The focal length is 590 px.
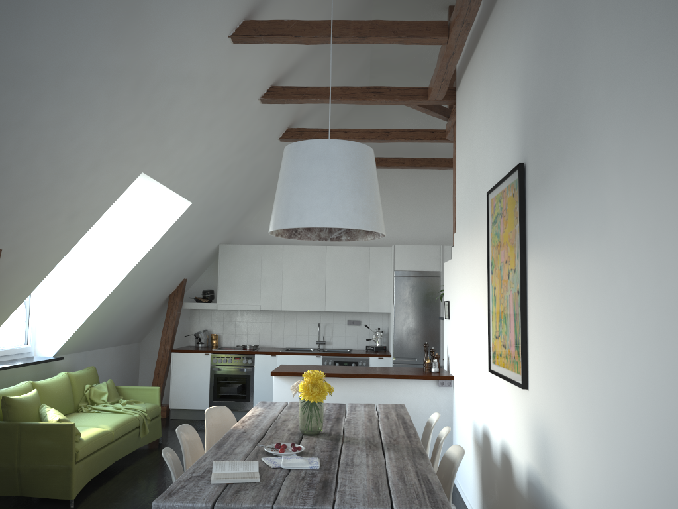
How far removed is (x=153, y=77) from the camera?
3927 mm

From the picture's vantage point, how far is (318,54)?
6.08 metres

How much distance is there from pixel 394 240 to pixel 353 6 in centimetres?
358

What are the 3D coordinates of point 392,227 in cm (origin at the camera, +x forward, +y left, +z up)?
(859, -78, 39)

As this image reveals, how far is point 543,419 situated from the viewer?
108 inches

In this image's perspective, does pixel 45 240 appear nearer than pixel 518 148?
No

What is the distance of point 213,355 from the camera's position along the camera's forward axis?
7775 millimetres

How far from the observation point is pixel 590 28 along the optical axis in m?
2.26

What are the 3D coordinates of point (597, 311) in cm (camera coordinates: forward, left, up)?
(215, -94, -21)

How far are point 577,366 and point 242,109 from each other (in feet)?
13.4

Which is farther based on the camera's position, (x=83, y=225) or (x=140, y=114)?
(x=83, y=225)

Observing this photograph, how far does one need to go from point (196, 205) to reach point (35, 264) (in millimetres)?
2162

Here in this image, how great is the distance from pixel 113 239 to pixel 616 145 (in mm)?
5353

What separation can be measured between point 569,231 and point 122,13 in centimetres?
260

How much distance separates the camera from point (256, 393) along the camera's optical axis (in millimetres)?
7710

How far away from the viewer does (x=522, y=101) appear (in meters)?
3.20

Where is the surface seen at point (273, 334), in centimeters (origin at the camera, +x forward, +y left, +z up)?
(851, 95, -116)

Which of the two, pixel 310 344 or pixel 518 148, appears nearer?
pixel 518 148

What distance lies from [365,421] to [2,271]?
8.99 ft

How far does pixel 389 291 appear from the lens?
26.4 ft

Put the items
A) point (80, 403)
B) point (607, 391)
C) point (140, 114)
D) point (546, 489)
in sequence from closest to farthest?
point (607, 391), point (546, 489), point (140, 114), point (80, 403)

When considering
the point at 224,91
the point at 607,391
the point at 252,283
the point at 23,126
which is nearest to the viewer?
the point at 607,391

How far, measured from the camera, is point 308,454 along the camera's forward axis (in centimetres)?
296
